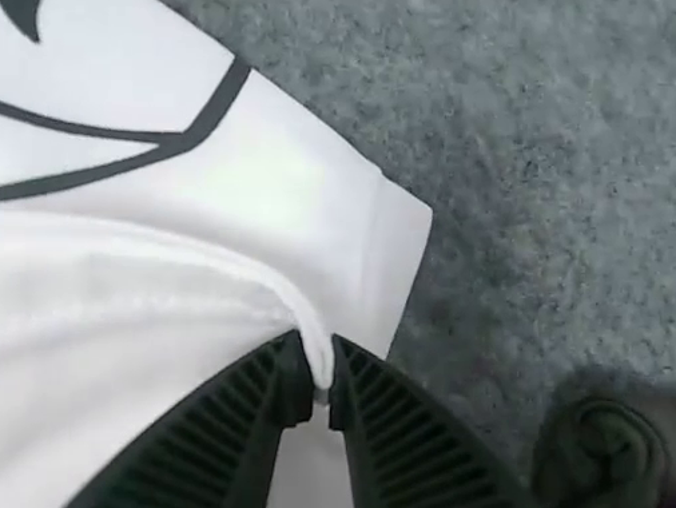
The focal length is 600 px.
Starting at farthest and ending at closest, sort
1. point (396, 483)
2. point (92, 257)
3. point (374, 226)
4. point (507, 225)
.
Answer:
point (507, 225), point (374, 226), point (92, 257), point (396, 483)

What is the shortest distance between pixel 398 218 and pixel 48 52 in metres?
0.09

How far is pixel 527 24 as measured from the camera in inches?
7.62

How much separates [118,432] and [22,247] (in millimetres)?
42

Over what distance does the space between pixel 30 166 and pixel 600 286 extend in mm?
164

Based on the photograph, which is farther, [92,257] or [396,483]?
[92,257]

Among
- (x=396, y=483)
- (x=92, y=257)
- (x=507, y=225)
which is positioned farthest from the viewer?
(x=507, y=225)

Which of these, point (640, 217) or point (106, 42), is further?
point (640, 217)

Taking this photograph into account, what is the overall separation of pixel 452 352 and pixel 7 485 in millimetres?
109

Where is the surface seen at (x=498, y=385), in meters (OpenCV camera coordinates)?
(0.046, 0.038, 0.173)

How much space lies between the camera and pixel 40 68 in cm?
13.2

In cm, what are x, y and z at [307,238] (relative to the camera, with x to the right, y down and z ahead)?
(-0.7, -0.4, 14.7)

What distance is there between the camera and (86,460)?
0.402ft

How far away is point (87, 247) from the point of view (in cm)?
12.8

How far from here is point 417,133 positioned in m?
0.17

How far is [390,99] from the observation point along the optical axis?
0.565ft

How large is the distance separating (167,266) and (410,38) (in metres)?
0.10

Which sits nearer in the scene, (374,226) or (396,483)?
(396,483)

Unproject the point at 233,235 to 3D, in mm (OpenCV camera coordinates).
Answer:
(-24, -4, 141)

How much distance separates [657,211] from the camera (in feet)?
0.67

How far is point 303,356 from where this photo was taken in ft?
0.41

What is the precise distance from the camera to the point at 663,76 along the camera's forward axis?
0.21 metres

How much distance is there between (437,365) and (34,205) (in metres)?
0.11
